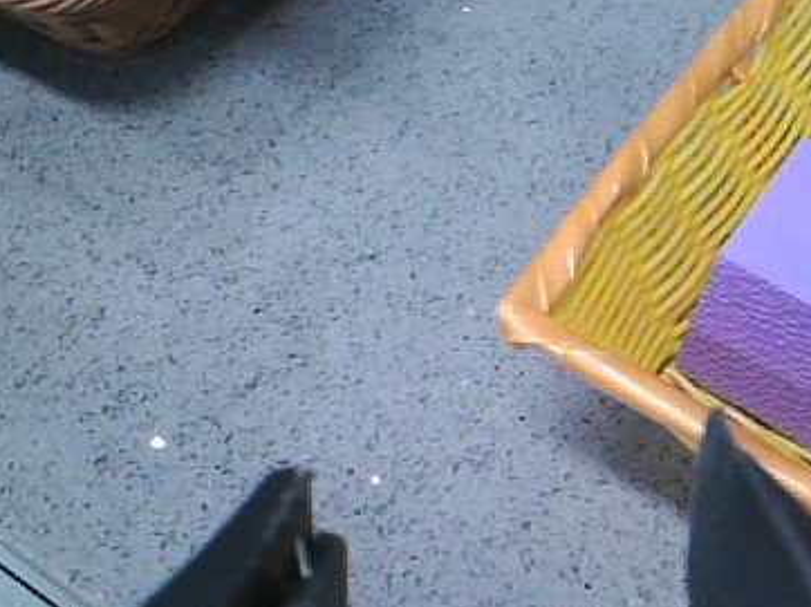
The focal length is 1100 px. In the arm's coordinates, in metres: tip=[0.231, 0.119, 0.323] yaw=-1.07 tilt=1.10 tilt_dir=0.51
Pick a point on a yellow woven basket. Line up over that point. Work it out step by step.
Yellow woven basket: at (765, 63)
Spot straight below the gripper: below the picture
Gap right in the picture ≈ 0.094 m
Gap up in the picture ≈ 0.263 m
Picture right, in the arm's axes = (cos(yaw), sin(yaw)) = (cos(-1.07), sin(-1.07)) = (0.480, -0.877)
Picture up, in the arm's axes = (-sin(yaw), cos(yaw)) = (0.877, 0.480)
Move = gap right × picture right + gap up × picture up = 0.094 × (0.480, -0.877) + 0.263 × (0.877, 0.480) = (0.276, 0.044) m
Target = tip + move = (0.231, 0.119) + (0.276, 0.044) = (0.507, 0.163) m
Distance to move = √(0.276² + 0.044²) = 0.279 m
Already lined up (within 0.02 m)? 0.279 ≥ 0.02, so no
